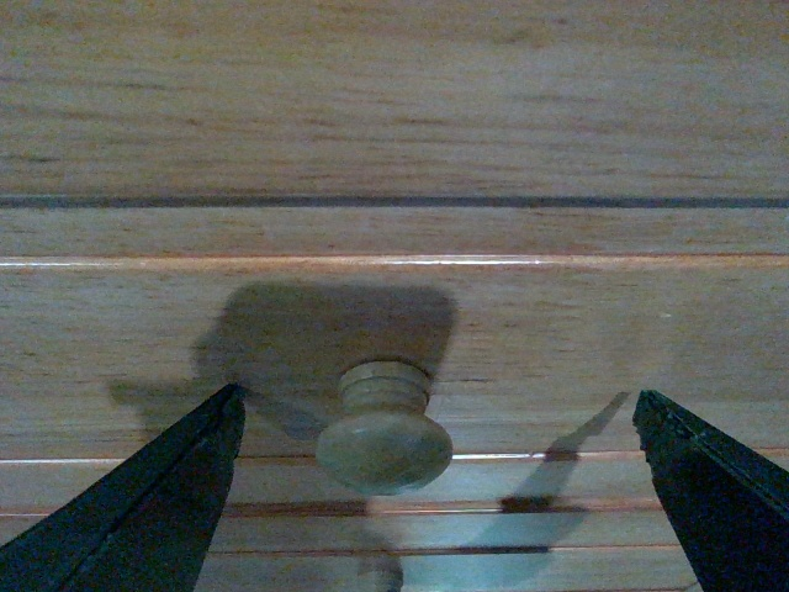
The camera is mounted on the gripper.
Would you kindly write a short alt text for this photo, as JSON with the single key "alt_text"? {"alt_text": "A round knob on a light wooden front, seen between two dark gripper fingers that cast shadows"}
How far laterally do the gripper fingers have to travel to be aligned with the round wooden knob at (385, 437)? Left: 0.010 metres
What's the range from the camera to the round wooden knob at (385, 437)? Around 0.081 metres
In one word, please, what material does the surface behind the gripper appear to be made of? Wood
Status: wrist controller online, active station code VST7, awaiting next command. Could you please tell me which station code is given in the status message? Station code VST7
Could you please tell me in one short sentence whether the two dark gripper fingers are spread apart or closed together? The two gripper fingers are spread apart.
